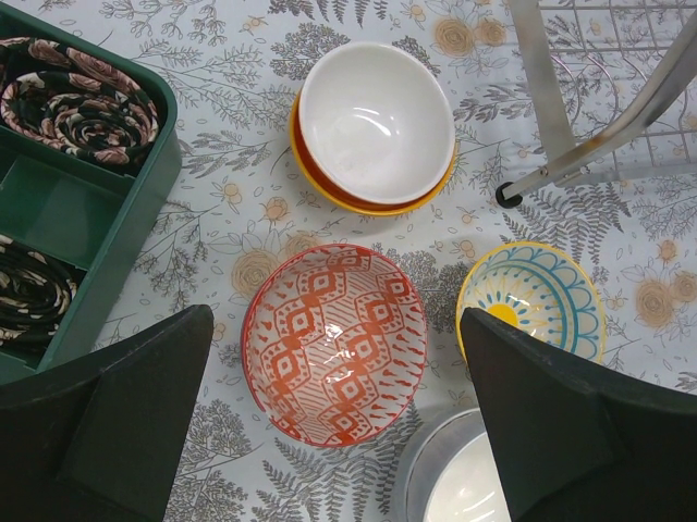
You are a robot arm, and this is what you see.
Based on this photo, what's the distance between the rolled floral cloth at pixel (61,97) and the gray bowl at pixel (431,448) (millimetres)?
324 mm.
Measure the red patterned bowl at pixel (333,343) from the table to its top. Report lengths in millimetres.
88 mm.
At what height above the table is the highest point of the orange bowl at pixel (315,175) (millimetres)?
52 mm.
